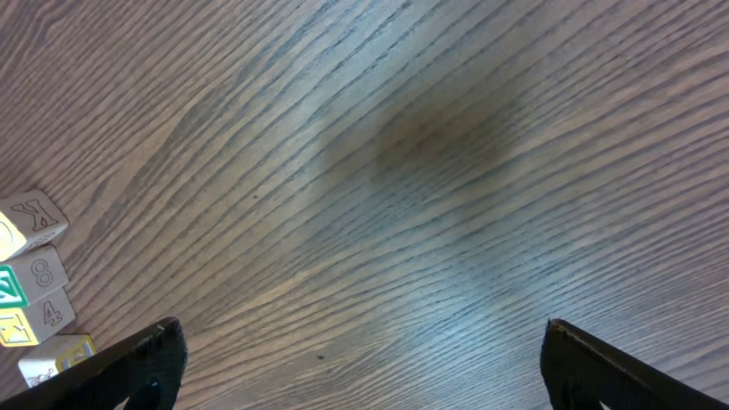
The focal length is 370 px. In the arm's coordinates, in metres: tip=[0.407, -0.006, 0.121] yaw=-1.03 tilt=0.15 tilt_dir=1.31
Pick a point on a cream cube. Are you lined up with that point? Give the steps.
Cream cube: at (34, 221)
Where the gripper would land: (385, 193)
Error right in the picture ~ -0.221 m
Error up in the picture ~ -0.022 m
Picture right, in the arm's axes = (cos(yaw), sin(yaw)) = (cos(-1.03), sin(-1.03)) = (0.515, -0.857)
Picture up, in the arm's axes = (-sin(yaw), cos(yaw)) = (0.857, 0.515)
Move = error right * picture right + error up * picture up = -0.221 * (0.515, -0.857) + (-0.022) * (0.857, 0.515) = (-0.133, 0.178) m
New position = tip + move = (0.407, -0.006) + (-0.133, 0.178) = (0.274, 0.172) m
Distance to move = sqrt((-0.133)**2 + 0.178**2) = 0.222 m
Lined up (within 0.02 m)? 0.222 >= 0.02, so no
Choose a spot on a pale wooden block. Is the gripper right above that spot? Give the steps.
Pale wooden block: at (34, 322)
Where the gripper would land: (385, 193)
Error right in the picture ~ -0.233 m
Error up in the picture ~ -0.093 m
Picture right, in the arm's axes = (cos(yaw), sin(yaw)) = (cos(-1.03), sin(-1.03)) = (0.515, -0.857)
Picture up, in the arm's axes = (-sin(yaw), cos(yaw)) = (0.857, 0.515)
Move = error right * picture right + error up * picture up = -0.233 * (0.515, -0.857) + (-0.093) * (0.857, 0.515) = (-0.200, 0.152) m
New position = tip + move = (0.407, -0.006) + (-0.200, 0.152) = (0.207, 0.146) m
Distance to move = sqrt((-0.200)**2 + 0.152**2) = 0.251 m
Lined up (within 0.02 m)? 0.251 >= 0.02, so no
